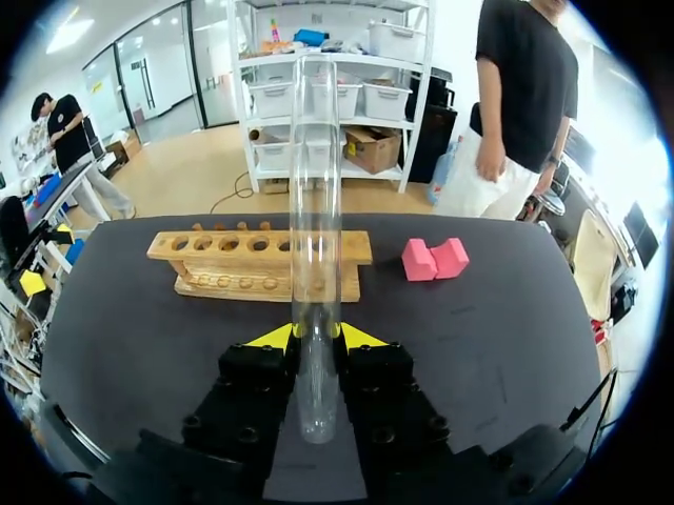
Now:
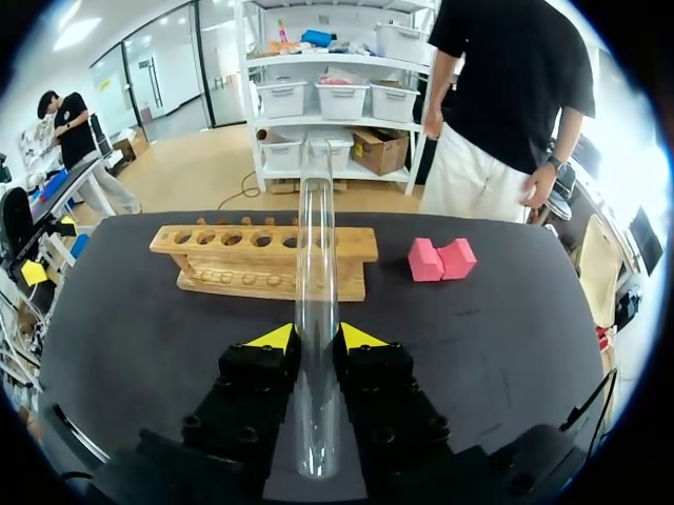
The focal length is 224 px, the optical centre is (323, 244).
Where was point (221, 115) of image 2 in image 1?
[213, 115]
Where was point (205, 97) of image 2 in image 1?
[197, 97]
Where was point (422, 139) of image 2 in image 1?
[415, 137]
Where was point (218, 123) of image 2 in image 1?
[210, 124]
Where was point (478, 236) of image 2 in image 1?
[471, 235]
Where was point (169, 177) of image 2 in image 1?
[162, 179]
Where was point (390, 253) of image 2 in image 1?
[384, 254]
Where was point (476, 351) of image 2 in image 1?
[471, 349]
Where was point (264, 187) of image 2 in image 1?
[258, 188]
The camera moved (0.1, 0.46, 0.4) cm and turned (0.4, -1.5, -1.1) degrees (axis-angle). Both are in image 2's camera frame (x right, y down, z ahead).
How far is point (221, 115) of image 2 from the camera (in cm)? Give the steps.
In image 1: (213, 115)
Lens distortion: too large to triangulate
Depth by eye ≈ 278.0 cm
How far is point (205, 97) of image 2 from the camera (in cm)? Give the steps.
In image 1: (197, 97)
Lens distortion: too large to triangulate
Depth by eye ≈ 240.5 cm
